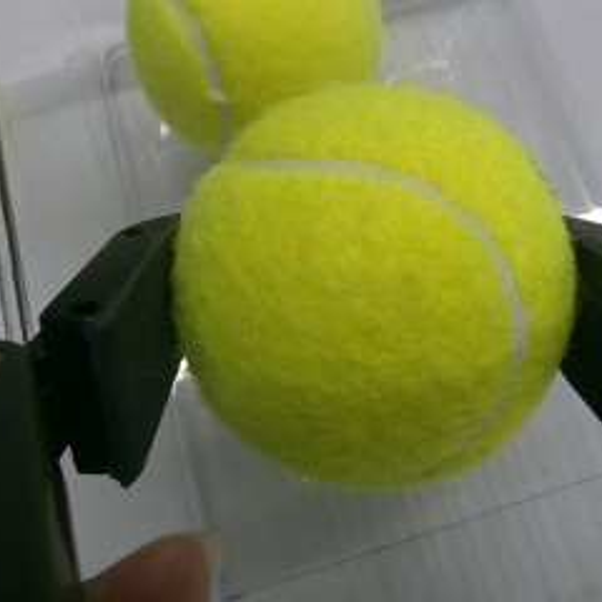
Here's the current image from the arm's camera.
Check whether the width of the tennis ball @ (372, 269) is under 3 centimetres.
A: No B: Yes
A: No

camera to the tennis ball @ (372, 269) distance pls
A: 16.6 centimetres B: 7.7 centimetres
B: 7.7 centimetres

